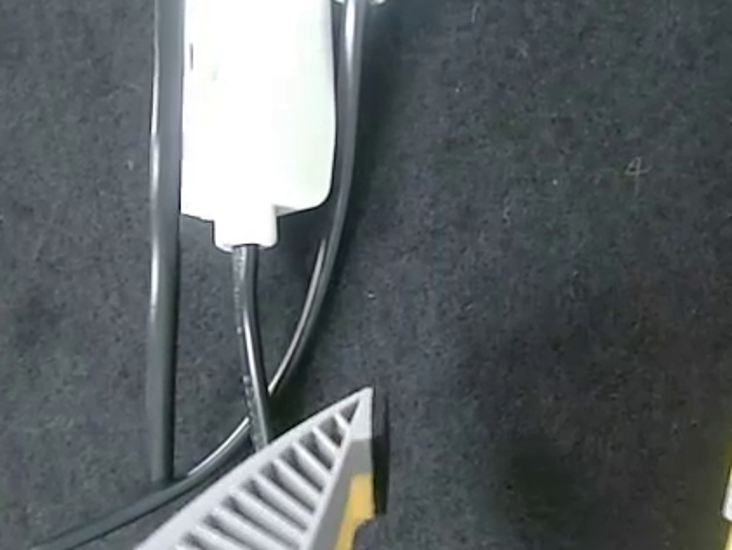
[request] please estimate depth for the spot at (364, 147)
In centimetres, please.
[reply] The depth is 15.7 centimetres.
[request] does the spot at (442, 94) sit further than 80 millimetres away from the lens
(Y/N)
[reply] Y
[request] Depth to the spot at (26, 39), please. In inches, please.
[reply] I'd say 7.7 inches.
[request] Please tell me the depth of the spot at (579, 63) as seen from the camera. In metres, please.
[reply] The spot at (579, 63) sits about 0.143 metres away.
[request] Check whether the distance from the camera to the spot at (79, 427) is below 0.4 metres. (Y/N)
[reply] Y
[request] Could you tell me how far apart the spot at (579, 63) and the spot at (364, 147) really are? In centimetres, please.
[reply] The distance is about 4.4 centimetres.
